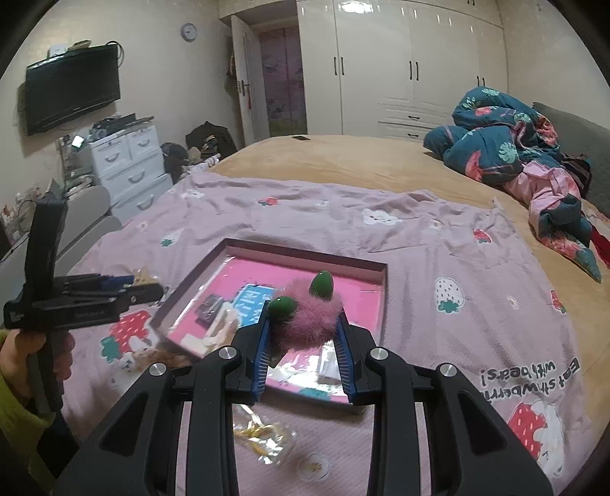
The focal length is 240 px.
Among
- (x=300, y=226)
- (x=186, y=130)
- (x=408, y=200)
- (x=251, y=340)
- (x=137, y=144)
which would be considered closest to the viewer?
(x=251, y=340)

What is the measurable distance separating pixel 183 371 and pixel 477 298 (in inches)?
15.82

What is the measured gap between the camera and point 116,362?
0.245 metres

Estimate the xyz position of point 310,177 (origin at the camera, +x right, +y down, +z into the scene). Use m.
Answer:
(0.025, -0.257, 0.797)

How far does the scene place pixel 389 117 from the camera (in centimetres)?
209.2

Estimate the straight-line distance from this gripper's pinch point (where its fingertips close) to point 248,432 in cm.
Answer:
17.6

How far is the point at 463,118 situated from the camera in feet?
2.845

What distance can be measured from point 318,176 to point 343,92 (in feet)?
6.376

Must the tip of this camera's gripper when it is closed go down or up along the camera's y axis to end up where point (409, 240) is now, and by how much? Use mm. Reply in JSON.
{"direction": "up", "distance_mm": 59}

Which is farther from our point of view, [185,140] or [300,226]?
[185,140]

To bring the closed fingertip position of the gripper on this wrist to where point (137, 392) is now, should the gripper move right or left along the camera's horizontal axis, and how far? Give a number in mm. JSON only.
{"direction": "left", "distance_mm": 53}

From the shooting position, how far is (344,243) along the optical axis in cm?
44.8

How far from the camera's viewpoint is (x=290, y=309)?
105 millimetres

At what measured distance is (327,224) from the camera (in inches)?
19.94

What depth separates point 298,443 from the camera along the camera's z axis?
0.607 feet

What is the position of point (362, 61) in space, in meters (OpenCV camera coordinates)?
(0.622, -1.970, 1.780)

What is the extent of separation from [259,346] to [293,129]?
12.173 ft

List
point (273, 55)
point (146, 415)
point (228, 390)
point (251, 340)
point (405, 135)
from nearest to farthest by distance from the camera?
point (146, 415) → point (228, 390) → point (251, 340) → point (405, 135) → point (273, 55)

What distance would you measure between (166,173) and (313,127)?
66.33 inches

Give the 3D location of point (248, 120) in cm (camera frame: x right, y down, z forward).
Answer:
(-65.3, -156.2, 244.1)

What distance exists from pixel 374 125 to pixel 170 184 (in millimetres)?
2082

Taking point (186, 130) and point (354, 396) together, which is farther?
point (186, 130)

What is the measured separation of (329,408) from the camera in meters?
0.214

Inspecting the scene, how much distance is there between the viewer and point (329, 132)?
2.383m

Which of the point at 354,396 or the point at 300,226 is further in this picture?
the point at 300,226

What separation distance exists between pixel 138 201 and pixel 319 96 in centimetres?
206.7

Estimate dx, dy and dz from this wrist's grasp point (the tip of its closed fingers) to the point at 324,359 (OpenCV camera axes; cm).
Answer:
(2.4, 9.1, 12.5)
